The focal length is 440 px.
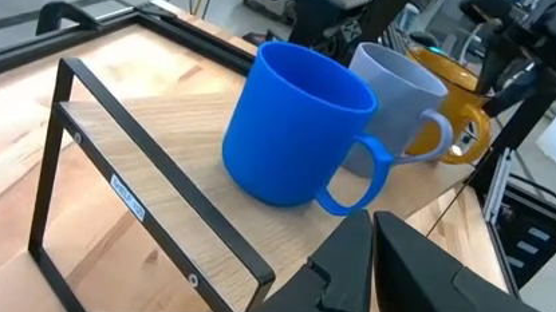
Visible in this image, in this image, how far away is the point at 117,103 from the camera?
0.279m

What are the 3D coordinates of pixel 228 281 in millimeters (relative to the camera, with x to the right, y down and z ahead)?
(-26, 70, 246)

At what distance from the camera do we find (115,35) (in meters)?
0.785

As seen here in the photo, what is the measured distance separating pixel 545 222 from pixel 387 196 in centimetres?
68.4

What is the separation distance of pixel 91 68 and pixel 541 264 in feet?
3.173

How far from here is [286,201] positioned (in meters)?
0.306

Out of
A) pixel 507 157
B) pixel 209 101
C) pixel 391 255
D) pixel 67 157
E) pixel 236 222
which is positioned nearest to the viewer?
pixel 391 255

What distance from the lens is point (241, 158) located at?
30.1 cm

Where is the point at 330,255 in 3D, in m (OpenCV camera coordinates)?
(0.010, 0.018, 0.078)

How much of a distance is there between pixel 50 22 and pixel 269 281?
0.668 metres

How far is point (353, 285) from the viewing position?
0.066m

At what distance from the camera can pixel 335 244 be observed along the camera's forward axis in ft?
0.273

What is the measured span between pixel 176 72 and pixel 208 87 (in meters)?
0.058

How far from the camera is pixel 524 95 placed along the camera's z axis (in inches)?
17.49

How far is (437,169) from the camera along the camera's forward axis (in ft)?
1.558

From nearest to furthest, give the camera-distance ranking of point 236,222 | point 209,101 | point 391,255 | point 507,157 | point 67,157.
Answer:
point 391,255 < point 236,222 < point 209,101 < point 67,157 < point 507,157

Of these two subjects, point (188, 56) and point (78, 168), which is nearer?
point (78, 168)

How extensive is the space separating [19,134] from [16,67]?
13.9 cm

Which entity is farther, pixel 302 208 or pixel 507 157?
pixel 507 157

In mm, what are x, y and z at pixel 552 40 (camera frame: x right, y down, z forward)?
(279, -118, 408)

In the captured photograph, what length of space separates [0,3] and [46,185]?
3047 millimetres

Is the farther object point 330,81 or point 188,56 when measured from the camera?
point 188,56

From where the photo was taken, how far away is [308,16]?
3.911 ft
